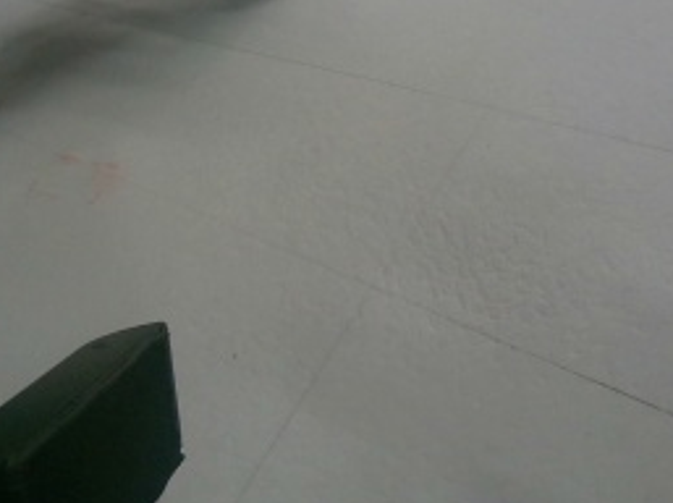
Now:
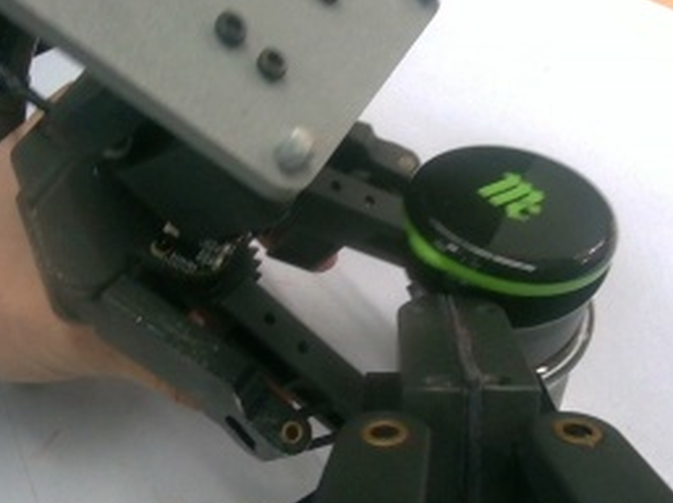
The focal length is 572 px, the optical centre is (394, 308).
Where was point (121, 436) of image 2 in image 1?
[45, 83]
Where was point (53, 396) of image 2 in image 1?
out of view
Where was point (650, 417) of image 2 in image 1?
out of view
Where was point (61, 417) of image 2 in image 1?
[0, 96]
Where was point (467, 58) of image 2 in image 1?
out of view
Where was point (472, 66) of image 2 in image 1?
out of view
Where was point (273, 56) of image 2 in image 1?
out of view
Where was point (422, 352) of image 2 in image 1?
on the gripper
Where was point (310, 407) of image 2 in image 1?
out of view
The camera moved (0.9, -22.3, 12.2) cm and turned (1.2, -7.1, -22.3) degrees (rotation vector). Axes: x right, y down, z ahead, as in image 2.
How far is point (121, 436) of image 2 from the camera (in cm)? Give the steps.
Match in image 1: (45, 83)
Lens distortion: small
Without the rotation = (45, 83) rotated by (-1.2, 7.1, 22.3) degrees = (236, 13)
Parallax in y = 13 - 436 = -423 px
Pixels from centre = 13 - 308 = -295 px
Depth = (focal length · move down - pixels from centre · move ahead) / parallax = (572 · (-22.3) - (-295) · 12.2) / (-423) = (-12755.6 - (-3599)) / (-423) = -9156.6 / (-423) = 21.6 cm
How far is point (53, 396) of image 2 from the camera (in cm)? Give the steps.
Match in image 1: out of view, so can't triangulate
Depth ≈ 22.8 cm
